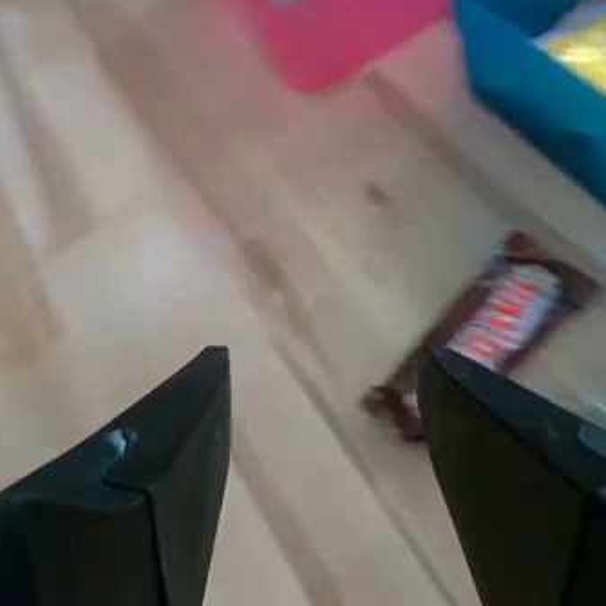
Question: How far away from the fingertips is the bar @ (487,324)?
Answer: around 0.138 m

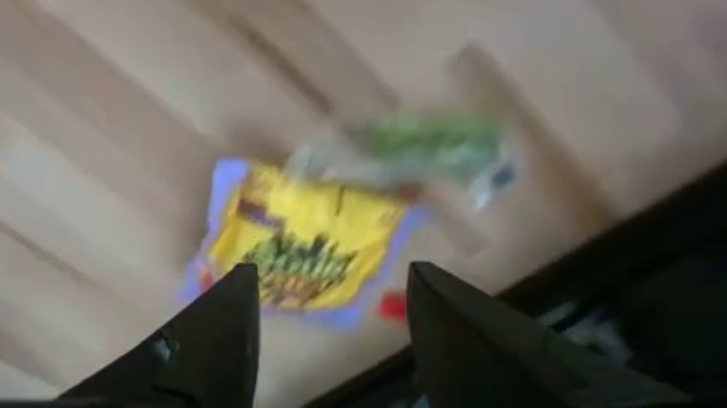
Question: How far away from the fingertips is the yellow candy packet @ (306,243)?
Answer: around 0.080 m

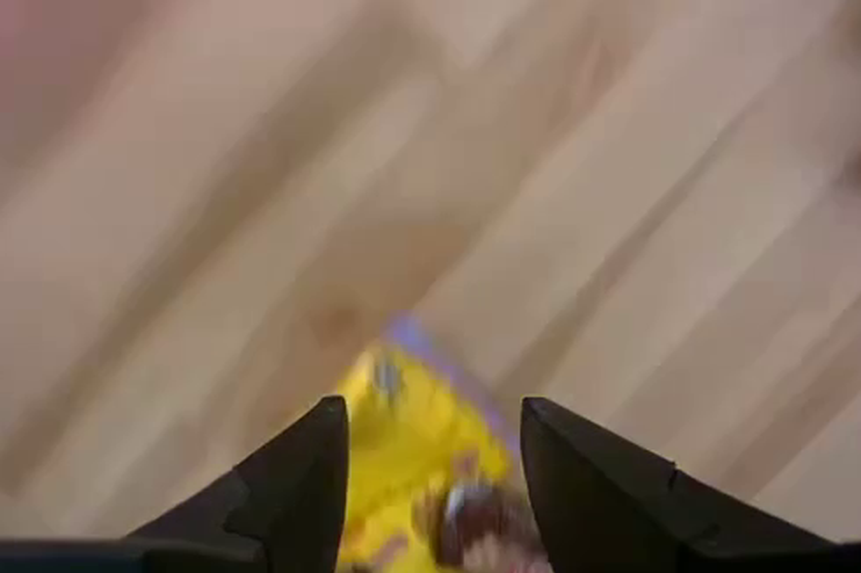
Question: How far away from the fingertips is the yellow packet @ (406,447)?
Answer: around 0.121 m

